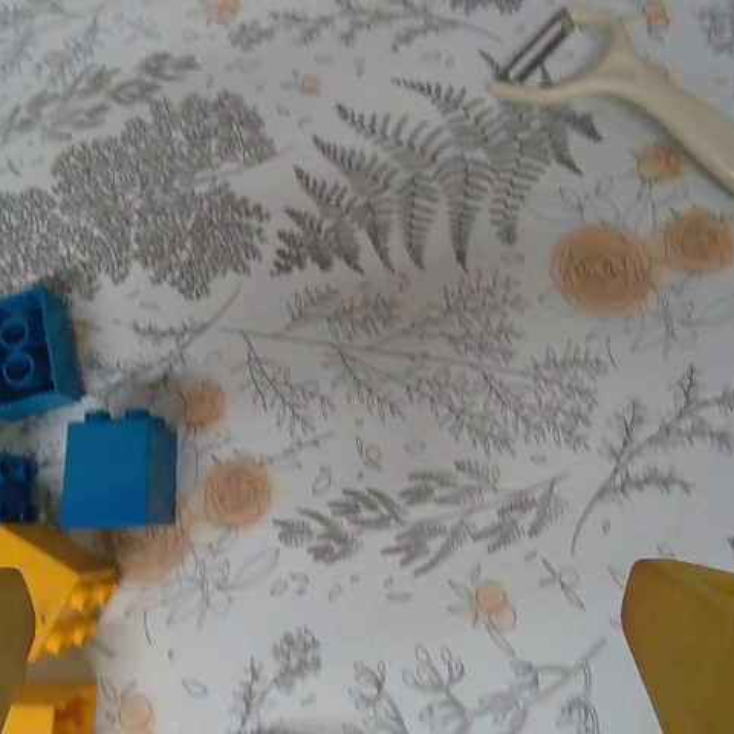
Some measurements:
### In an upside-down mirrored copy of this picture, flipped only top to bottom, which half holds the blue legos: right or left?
Left.

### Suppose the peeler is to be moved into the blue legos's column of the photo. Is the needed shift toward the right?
No.

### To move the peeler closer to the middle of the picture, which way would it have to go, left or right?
Left.

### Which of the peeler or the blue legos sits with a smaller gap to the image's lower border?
The blue legos.

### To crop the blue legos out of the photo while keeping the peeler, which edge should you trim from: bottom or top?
Bottom.

